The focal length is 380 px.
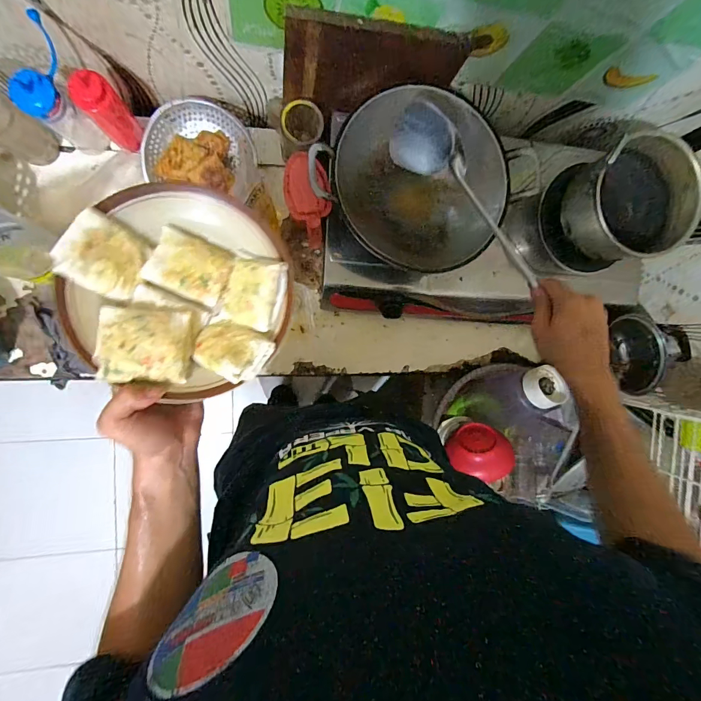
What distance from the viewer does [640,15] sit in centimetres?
52.2

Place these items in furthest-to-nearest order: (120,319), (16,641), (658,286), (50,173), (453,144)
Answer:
(16,641) → (658,286) → (50,173) → (453,144) → (120,319)

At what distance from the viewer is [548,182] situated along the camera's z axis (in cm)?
77.0

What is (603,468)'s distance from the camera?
0.410 metres

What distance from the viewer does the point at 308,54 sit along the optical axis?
0.569m

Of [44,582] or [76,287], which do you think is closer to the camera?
[76,287]

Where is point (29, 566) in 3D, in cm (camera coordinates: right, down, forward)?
(-120.4, 81.1, 141.0)

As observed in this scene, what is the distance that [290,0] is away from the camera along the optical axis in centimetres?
49.9

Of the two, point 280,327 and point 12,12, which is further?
point 12,12

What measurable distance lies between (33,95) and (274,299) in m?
0.522

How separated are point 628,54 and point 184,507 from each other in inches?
35.18

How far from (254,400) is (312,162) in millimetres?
966

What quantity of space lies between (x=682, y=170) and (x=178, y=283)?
2.843 feet

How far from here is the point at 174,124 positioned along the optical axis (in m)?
0.676

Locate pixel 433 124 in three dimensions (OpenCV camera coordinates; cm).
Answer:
(11.1, -30.2, 50.4)

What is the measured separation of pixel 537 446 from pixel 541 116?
71.8cm

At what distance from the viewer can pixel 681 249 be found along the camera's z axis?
0.830 m

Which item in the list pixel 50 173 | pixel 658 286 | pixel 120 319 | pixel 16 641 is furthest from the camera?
pixel 16 641

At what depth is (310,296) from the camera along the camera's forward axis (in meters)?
0.810

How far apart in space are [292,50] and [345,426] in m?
0.559

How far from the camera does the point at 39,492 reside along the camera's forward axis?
1.421m

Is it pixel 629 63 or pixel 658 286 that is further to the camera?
pixel 658 286

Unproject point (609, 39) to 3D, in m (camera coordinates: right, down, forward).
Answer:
(0.389, -0.467, 0.564)
